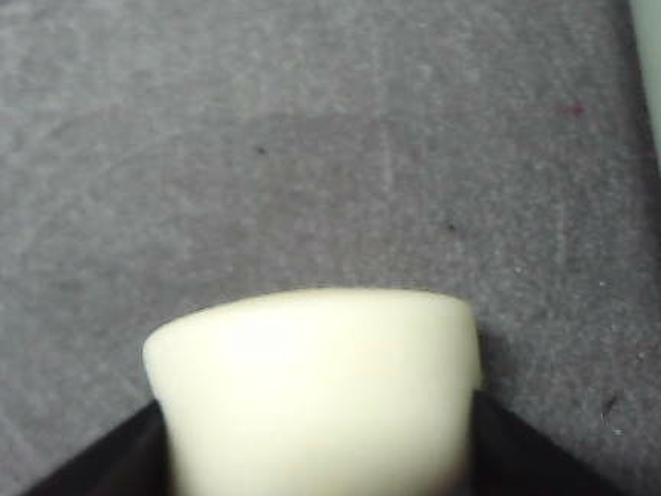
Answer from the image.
Input: From the camera, how far is the point at (294, 83)?
Output: Approximately 157mm
Input: need distance the grey table located at (277, 117) to the smooth cream block bun located at (314, 409)
Output: Approximately 78mm
Input: Of the smooth cream block bun located at (314, 409) and the grey table located at (277, 117), which one is farther from the camera?
Output: The grey table
Input: Camera-to-point at (328, 342) range?
Output: Approximately 100mm
